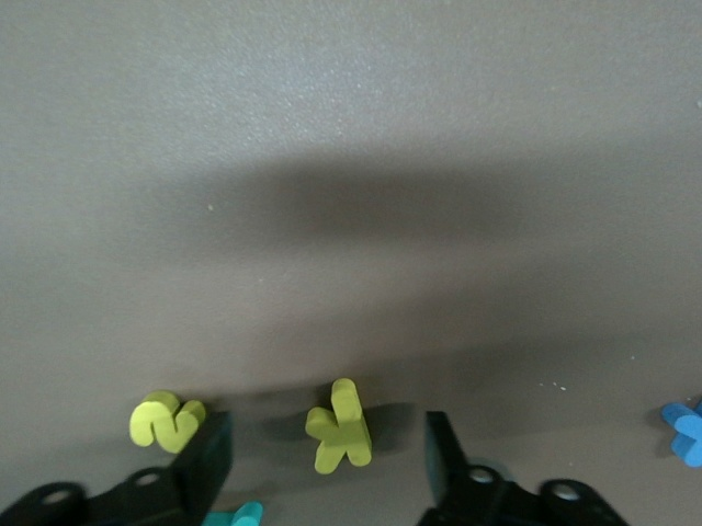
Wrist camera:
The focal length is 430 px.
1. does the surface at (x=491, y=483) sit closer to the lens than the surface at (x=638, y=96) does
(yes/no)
yes
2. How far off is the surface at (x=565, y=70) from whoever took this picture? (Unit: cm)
12.9 centimetres
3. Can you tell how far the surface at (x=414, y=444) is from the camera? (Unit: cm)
16.4 centimetres
